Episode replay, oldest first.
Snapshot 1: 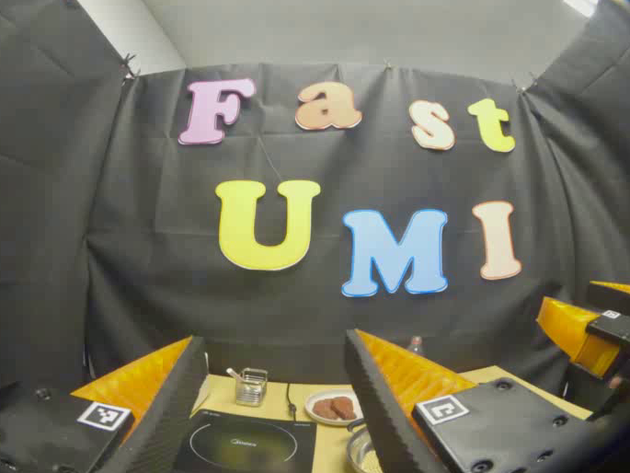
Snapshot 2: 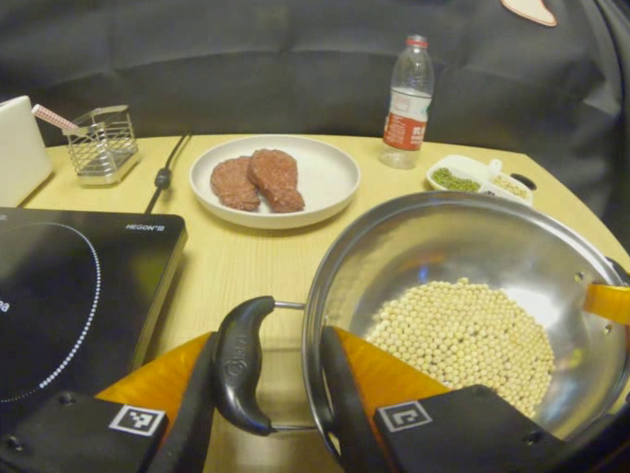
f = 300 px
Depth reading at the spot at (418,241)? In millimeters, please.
Roughly 240 millimetres.
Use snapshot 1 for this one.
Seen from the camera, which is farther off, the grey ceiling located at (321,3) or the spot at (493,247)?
Probably the grey ceiling located at (321,3).
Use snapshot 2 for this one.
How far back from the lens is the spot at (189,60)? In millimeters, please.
I'd estimate 399 millimetres.
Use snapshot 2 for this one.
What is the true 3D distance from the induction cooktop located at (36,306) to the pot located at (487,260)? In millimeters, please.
Just about 382 millimetres.
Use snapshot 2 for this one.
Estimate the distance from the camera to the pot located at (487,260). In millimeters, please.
Maybe 254 millimetres.
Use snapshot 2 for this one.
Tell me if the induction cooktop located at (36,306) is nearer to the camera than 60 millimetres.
No.
